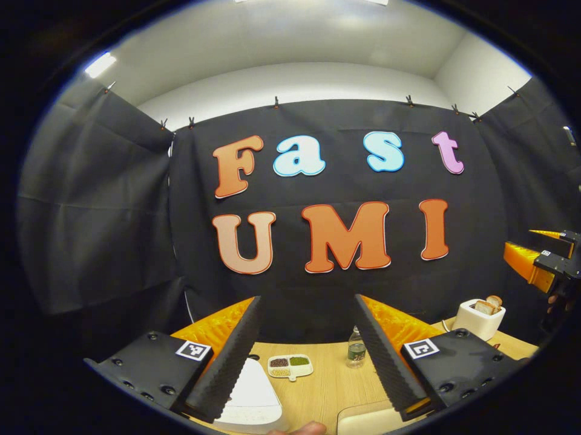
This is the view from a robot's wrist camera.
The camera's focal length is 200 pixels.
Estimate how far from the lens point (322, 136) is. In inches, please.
32.9 inches or so.
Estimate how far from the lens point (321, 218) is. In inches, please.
30.4 inches or so.
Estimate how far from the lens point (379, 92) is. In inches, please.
38.7 inches or so.
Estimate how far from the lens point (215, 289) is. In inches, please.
36.6 inches or so.
